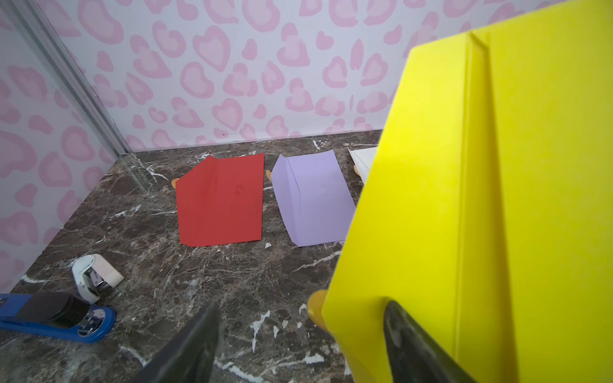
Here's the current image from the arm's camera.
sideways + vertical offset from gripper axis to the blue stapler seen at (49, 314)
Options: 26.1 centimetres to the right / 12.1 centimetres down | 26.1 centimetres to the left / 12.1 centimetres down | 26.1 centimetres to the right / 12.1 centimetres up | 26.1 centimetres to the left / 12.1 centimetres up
26.1 centimetres to the left / 12.1 centimetres down
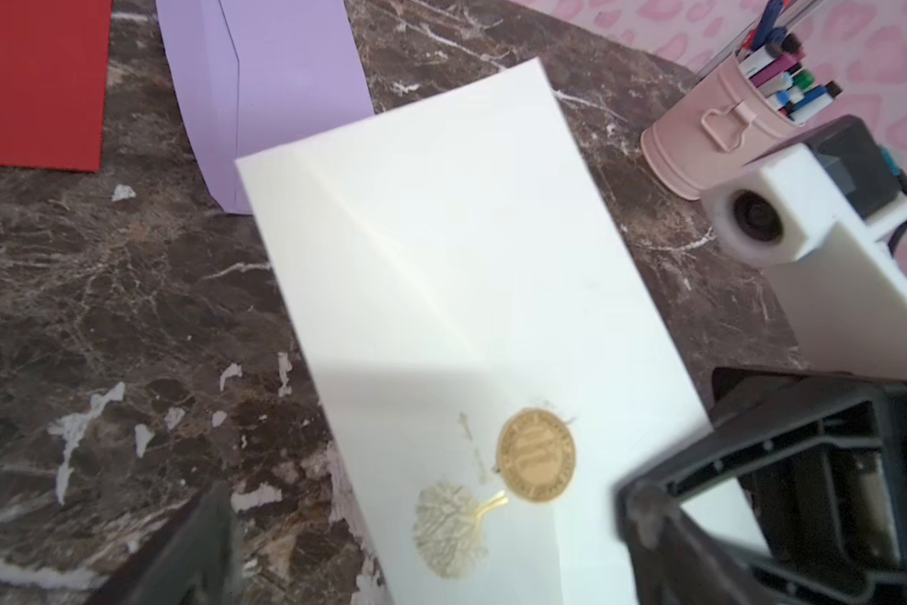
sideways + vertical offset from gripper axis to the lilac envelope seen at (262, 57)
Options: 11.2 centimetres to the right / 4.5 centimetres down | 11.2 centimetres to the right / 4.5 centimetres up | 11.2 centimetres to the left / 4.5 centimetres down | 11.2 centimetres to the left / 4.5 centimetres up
11.2 centimetres to the left / 4.5 centimetres up
